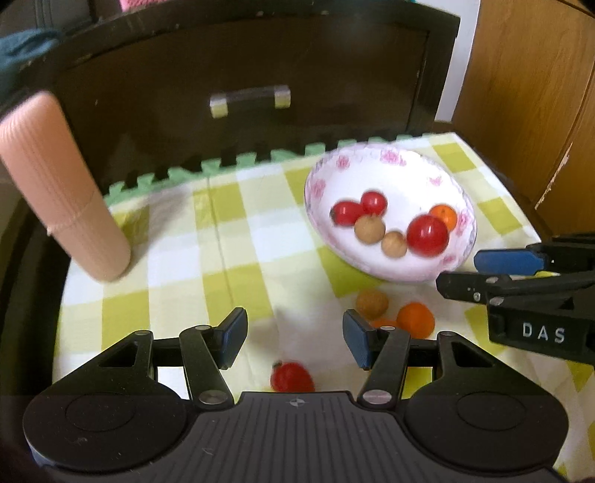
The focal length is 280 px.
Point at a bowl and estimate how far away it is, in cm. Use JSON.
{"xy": [409, 178], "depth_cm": 31.1}
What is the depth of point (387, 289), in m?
0.247
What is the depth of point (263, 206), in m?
0.300
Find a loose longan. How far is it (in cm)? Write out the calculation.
Position in the image: (372, 304)
Edge pixels: (357, 295), (386, 312)
Size in pixels = sqrt((386 - 357)^2 + (312 - 295)^2) = 34 px
Real size: about 2.9 cm
Distance from the camera = focal length * real size / size in pixels = 280 * 2.9 / 34 = 23.9 cm
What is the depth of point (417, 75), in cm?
29.7
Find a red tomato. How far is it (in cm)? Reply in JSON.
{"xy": [292, 377], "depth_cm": 18.0}
